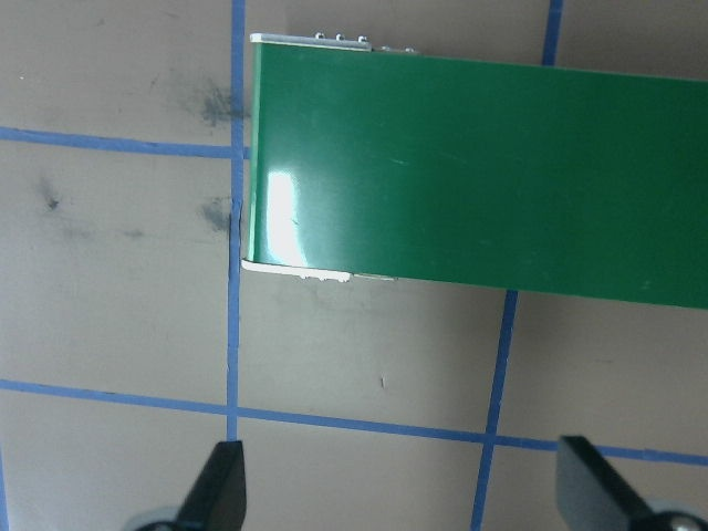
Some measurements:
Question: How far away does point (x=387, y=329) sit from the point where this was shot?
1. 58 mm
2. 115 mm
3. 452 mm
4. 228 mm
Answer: 3

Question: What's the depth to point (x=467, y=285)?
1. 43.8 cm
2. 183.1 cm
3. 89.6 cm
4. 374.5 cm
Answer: 1

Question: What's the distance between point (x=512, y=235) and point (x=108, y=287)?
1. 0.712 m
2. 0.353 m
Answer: 2

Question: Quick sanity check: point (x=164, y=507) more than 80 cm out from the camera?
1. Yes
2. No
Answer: 2

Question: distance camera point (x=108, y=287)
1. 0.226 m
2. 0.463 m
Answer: 2

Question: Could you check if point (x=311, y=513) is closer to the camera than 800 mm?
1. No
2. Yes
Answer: 2

